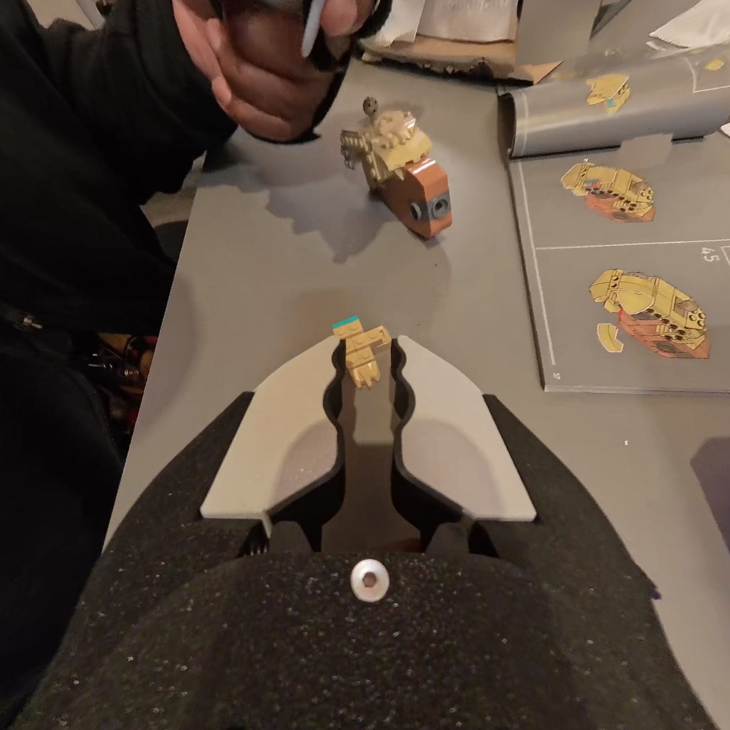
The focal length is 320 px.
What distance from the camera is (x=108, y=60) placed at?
0.210 m

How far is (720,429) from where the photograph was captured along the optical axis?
14.2 cm

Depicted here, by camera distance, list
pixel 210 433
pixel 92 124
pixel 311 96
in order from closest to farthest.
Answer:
pixel 210 433 → pixel 311 96 → pixel 92 124

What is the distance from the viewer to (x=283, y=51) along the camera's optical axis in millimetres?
154

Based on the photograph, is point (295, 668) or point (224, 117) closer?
point (295, 668)

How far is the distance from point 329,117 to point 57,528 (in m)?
0.389

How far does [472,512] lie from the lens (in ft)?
0.208

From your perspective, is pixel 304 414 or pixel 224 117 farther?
pixel 224 117

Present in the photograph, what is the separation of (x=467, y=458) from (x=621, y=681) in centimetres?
4.0

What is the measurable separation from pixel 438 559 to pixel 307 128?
24.3 cm

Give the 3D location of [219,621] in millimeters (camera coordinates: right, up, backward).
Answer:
(-21, -37, -46)

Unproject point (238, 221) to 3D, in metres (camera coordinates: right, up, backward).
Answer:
(-0.105, 0.120, -0.265)

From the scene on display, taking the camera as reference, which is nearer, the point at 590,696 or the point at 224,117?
the point at 590,696

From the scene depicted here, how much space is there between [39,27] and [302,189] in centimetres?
19.8

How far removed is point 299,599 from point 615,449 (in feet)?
0.526

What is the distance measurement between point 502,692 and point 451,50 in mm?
467

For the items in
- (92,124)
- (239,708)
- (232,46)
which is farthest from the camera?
(92,124)

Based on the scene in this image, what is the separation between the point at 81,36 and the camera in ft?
0.721

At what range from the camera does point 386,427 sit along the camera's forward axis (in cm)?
16.9

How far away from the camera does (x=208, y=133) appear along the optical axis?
0.249 metres

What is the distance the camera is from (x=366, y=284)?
0.700 feet

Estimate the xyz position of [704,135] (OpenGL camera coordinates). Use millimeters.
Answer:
(228, 154, -208)

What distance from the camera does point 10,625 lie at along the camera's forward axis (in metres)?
0.162
